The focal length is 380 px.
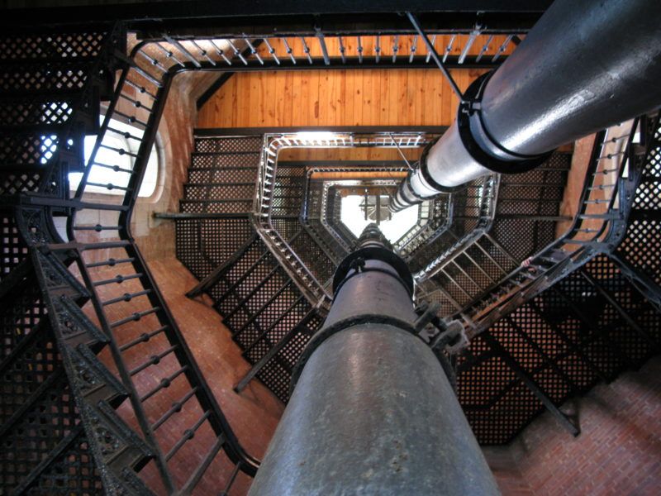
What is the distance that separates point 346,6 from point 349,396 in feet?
10.9

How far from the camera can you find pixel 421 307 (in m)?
2.27

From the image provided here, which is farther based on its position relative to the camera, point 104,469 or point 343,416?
point 104,469

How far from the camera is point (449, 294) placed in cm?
1020

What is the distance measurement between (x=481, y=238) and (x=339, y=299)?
323 inches

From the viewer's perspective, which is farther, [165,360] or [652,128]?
[165,360]

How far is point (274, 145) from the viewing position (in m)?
8.22

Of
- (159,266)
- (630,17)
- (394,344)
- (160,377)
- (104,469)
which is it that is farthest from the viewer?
(159,266)

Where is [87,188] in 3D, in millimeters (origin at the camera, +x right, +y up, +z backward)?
(-3295, 814, -5121)

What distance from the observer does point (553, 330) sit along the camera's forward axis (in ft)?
17.3

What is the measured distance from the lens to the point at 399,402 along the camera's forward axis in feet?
3.36

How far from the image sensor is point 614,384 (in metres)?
4.98

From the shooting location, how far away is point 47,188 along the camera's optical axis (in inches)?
118

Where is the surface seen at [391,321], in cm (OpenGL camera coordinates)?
(25, -30, -155)

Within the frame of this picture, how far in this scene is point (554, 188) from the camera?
29.2 feet

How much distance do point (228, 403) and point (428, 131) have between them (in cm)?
635

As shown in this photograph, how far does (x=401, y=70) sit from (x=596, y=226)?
5.45m

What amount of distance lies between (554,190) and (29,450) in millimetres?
10095

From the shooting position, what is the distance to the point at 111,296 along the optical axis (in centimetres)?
513

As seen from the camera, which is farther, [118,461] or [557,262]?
[557,262]

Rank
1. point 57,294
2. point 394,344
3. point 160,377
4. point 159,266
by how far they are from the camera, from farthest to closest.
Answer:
1. point 159,266
2. point 160,377
3. point 57,294
4. point 394,344

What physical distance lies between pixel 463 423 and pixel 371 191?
1734cm

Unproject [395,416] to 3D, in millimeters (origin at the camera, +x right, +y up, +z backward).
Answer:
(166, -431, -967)
